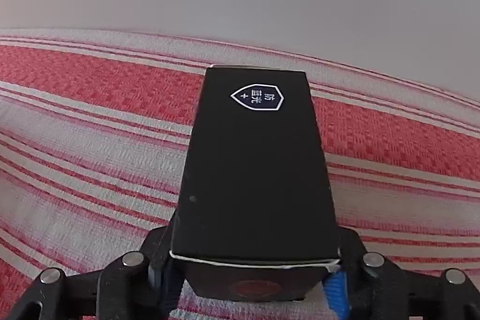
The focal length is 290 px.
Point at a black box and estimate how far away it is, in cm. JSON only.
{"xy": [256, 232], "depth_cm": 7.8}
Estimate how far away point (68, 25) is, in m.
0.224
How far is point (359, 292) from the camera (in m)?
0.070
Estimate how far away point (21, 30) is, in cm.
21.9
